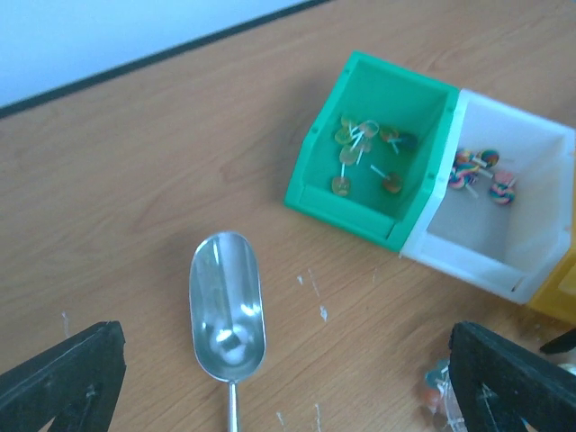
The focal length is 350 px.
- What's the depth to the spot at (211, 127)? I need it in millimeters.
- 415 mm
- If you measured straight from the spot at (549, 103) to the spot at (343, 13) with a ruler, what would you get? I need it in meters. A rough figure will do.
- 0.32 m
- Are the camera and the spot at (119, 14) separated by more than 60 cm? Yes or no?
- no
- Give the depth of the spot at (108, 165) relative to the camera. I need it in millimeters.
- 380 mm
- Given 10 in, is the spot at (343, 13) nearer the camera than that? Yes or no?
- no
